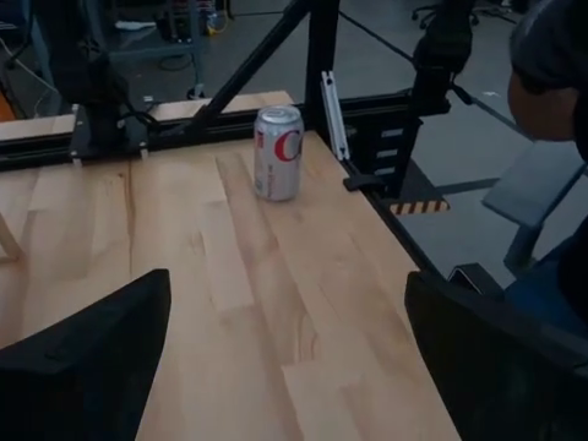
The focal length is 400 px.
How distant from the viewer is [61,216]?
1.712 ft

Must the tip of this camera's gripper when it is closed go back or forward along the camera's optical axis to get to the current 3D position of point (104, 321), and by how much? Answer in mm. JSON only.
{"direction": "back", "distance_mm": 41}

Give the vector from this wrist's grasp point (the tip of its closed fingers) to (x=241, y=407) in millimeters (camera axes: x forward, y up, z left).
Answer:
(234, -144, 47)

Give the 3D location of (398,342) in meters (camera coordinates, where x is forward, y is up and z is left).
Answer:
(0.406, -0.123, -0.104)

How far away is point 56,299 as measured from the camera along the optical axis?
0.42 metres

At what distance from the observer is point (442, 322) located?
0.10 metres

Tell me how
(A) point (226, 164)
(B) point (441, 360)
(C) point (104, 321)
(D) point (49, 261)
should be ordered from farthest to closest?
(A) point (226, 164) → (D) point (49, 261) → (B) point (441, 360) → (C) point (104, 321)

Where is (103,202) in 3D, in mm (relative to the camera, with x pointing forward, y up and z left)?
(550, 26, 275)

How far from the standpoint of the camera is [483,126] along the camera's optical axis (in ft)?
8.97

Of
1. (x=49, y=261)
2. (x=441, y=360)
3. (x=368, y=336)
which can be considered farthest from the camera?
(x=49, y=261)

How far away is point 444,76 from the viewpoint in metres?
0.76

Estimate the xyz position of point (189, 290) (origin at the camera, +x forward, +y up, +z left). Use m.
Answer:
(0.439, -0.079, 0.119)

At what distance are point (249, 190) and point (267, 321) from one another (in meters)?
0.23

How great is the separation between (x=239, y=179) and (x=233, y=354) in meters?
0.30

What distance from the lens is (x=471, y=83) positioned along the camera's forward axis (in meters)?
3.32

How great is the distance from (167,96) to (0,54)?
4.448 feet

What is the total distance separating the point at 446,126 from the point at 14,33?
3.15 meters

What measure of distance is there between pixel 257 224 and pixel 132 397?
0.46 metres

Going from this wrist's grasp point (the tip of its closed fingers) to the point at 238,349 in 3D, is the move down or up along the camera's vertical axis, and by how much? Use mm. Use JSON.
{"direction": "down", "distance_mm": 107}

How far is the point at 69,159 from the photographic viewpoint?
2.046 ft

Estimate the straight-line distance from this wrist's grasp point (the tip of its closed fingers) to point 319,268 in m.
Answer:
0.37

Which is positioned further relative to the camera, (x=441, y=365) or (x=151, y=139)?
(x=151, y=139)

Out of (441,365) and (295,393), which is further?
(295,393)

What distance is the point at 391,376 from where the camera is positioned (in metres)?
0.38

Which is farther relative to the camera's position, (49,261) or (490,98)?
(490,98)

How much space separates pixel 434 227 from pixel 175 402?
1.73 meters

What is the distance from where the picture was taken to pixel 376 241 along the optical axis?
0.52 metres
